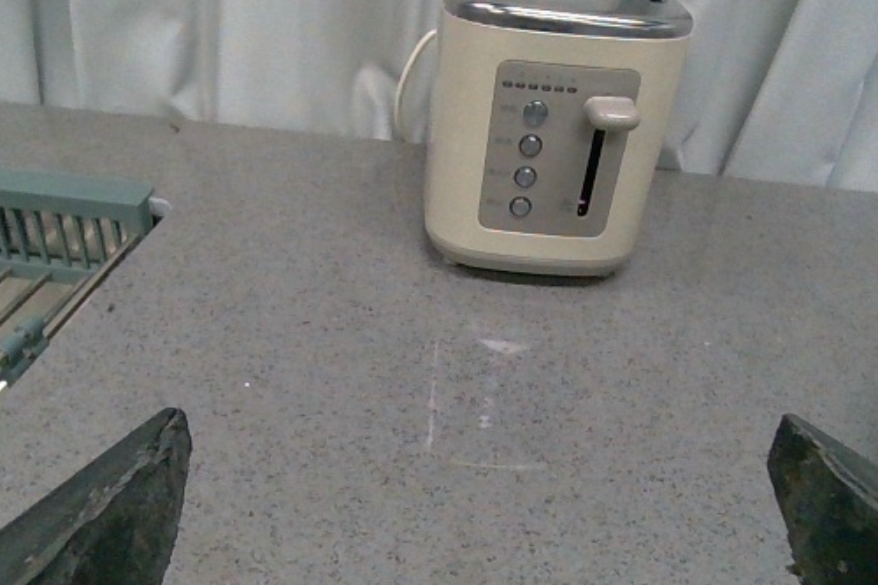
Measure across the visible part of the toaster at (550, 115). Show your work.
True size ~ 14.5 cm
Edges: (433, 105), (663, 125)
Apparent size = sqrt((663 - 433)**2 + (125 - 105)**2) = 231 px
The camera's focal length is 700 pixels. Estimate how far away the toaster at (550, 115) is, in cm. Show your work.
Distance from the camera = focal length * true size / apparent size = 700 * 14.5 / 231 = 43.9 cm
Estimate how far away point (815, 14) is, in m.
0.588
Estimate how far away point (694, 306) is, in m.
0.491
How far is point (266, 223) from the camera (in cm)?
56.2
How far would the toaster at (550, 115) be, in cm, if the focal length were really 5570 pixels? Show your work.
Distance from the camera = focal length * true size / apparent size = 5570 * 14.5 / 231 = 349.6 cm
